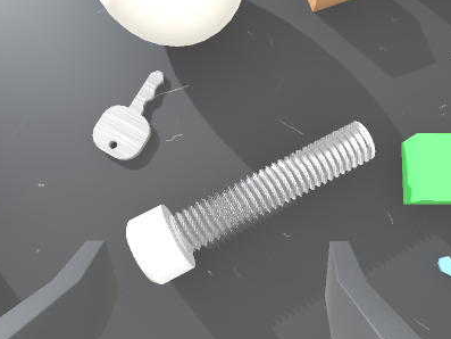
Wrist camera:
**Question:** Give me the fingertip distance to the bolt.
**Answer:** About 6.0 centimeters.

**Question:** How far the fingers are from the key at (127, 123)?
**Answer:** About 10.0 centimeters.

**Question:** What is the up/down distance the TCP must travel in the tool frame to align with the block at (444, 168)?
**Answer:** Up 0.4 centimeters.

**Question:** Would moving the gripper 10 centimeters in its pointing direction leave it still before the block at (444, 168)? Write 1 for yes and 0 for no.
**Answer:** 0

